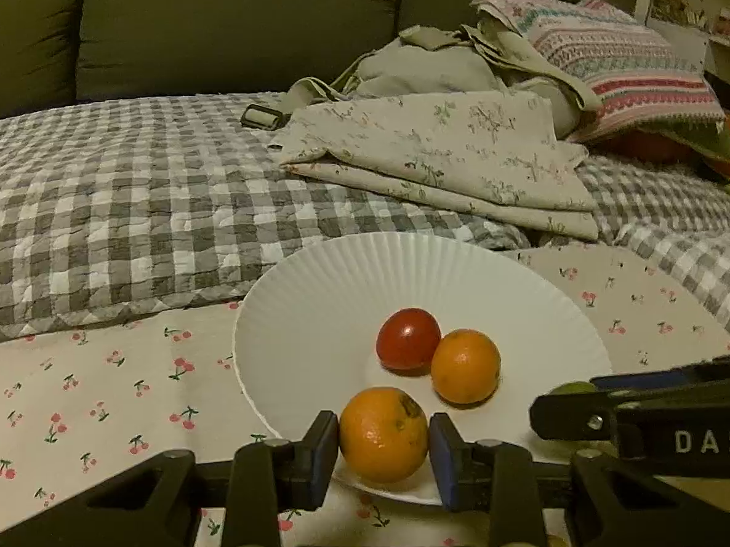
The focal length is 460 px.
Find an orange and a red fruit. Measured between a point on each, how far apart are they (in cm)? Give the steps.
Orange: at (385, 435), depth ≈ 14.4 cm
Red fruit: at (407, 338), depth ≈ 25.4 cm
Gap in the image plane ≈ 2.9 cm
Depth gap = 25.4 - 14.4 = 11.0 cm
Total distance = √(gap in the image plane² + depth gap²) = √(2.9² + 11.0²) = 11.4 cm
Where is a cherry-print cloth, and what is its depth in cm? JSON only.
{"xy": [52, 394], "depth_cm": 22.0}
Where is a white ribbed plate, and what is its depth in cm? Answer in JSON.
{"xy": [323, 301], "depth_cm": 28.4}
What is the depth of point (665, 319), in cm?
32.2
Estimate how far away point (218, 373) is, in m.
0.258
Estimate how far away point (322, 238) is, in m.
0.326
